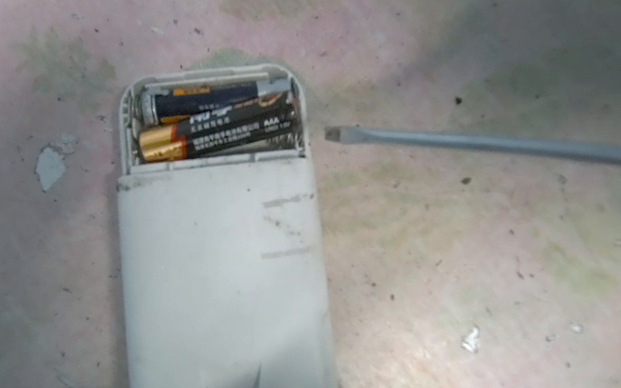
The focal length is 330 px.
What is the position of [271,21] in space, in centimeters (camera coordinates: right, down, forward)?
(-1.4, -5.2, 11.3)

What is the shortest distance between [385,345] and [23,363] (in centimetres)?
10.9

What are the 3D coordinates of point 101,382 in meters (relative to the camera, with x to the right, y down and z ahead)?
(-0.061, 0.052, 0.083)

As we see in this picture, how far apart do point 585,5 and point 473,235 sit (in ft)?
0.26

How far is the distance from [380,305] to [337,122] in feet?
0.18

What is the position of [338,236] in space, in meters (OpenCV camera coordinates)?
(0.007, 0.013, 0.105)

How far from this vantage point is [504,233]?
117mm

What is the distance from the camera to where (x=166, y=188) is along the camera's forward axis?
0.08m

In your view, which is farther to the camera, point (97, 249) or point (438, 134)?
point (438, 134)

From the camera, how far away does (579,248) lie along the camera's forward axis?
121mm

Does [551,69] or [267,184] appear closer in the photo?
[267,184]

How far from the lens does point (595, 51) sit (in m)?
0.13

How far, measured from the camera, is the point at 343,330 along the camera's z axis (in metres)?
0.10

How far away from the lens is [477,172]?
11.8cm

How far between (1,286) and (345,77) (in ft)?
0.40

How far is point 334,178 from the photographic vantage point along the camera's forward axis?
0.355ft

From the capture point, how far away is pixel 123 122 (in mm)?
88

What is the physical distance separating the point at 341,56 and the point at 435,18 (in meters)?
0.03

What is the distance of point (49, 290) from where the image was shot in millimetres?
83

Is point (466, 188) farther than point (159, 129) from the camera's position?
Yes

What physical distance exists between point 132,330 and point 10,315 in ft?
0.16
